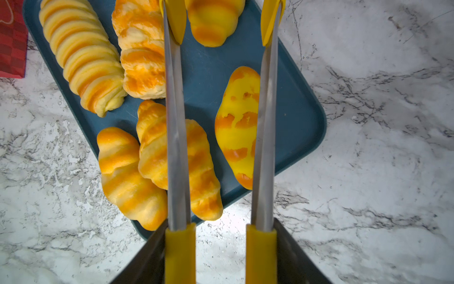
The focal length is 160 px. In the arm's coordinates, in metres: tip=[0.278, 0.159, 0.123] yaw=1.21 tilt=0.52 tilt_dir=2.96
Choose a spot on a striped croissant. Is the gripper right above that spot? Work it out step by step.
Striped croissant: at (207, 207)
Where the gripper would land: (230, 184)
Offset right in the image ≈ -0.024 m
Offset up in the image ≈ -0.016 m
Image right, in the arm's axes = (cos(yaw), sin(yaw)) = (cos(1.21), sin(1.21)) = (0.353, 0.936)
Image up, in the arm's axes = (-sin(yaw), cos(yaw)) = (-0.936, 0.353)
Move = offset right × image right + offset up × image up = -0.024 × (0.353, 0.936) + (-0.016) × (-0.936, 0.353) = (0.007, -0.028) m
Target = tip + move = (0.278, 0.159) + (0.007, -0.028) = (0.285, 0.131) m
Length of the move = √(0.007² + (-0.028)²) = 0.029 m
Lined up (within 0.02 m)? 0.029 ≥ 0.02, so no
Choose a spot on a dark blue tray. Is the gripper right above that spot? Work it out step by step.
Dark blue tray: at (208, 65)
Where the gripper would land: (230, 184)
Offset right in the image ≈ -0.029 m
Offset up in the image ≈ 0.143 m
Image right, in the arm's axes = (cos(yaw), sin(yaw)) = (cos(1.21), sin(1.21)) = (0.353, 0.936)
Image up, in the arm's axes = (-sin(yaw), cos(yaw)) = (-0.936, 0.353)
Move = offset right × image right + offset up × image up = -0.029 × (0.353, 0.936) + 0.143 × (-0.936, 0.353) = (-0.144, 0.023) m
Target = tip + move = (0.278, 0.159) + (-0.144, 0.023) = (0.134, 0.182) m
Length of the move = √((-0.144)² + 0.023²) = 0.146 m
Lined up (within 0.02 m)? 0.146 ≥ 0.02, so no
